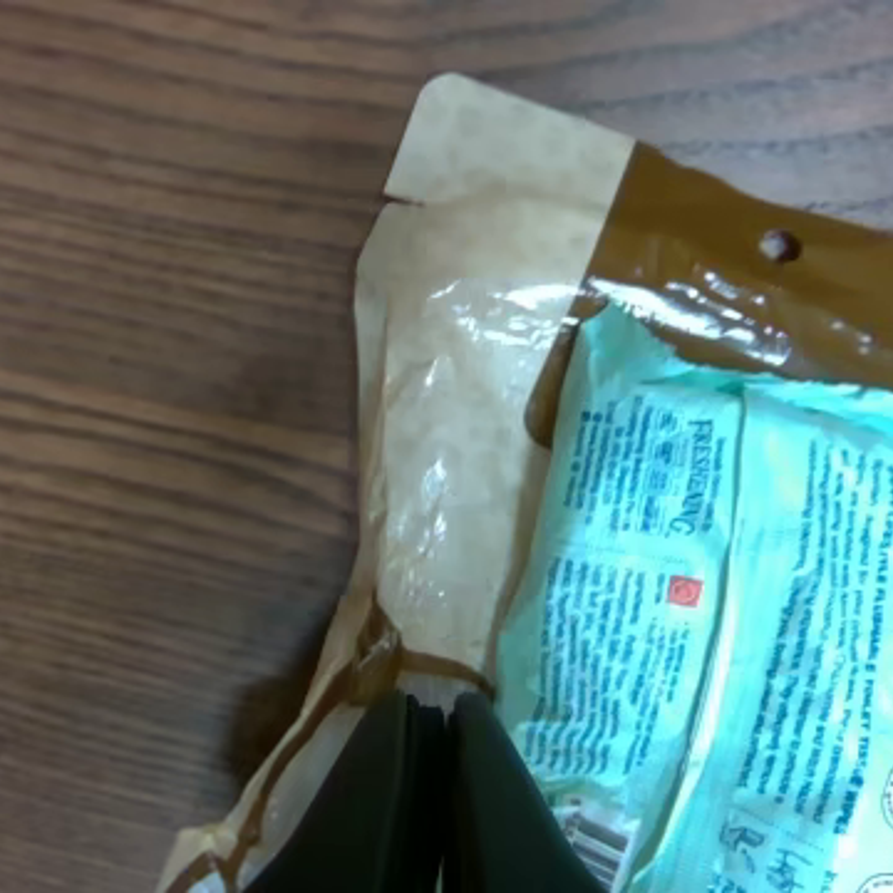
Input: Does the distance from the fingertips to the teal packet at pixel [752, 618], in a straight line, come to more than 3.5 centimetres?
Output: yep
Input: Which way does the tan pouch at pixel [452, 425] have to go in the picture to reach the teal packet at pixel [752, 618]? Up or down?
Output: down
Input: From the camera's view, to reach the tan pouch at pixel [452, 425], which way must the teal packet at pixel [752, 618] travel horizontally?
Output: left
